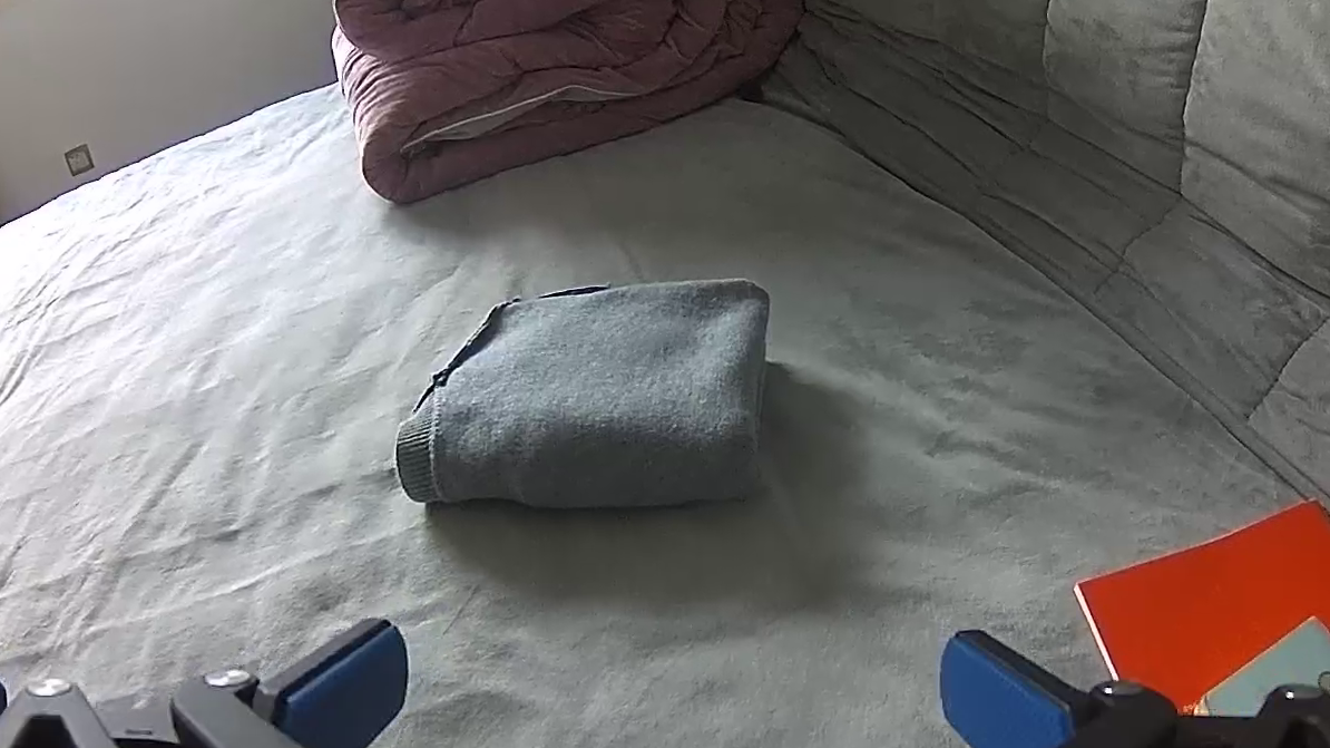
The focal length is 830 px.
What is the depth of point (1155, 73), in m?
0.429
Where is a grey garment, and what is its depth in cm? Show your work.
Location: (613, 394)
Endpoints: (419, 403), (760, 389)
Apparent size = sqrt((760 - 419)^2 + (403 - 389)^2) = 341 px
True size: about 19.9 cm
Depth = focal length * true size / apparent size = 830 * 19.9 / 341 = 48.4 cm
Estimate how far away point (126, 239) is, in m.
0.913
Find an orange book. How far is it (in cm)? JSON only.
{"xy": [1182, 620], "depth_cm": 32.2}
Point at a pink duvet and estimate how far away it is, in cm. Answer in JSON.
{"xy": [514, 21], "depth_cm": 77.9}
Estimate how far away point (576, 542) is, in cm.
43.0
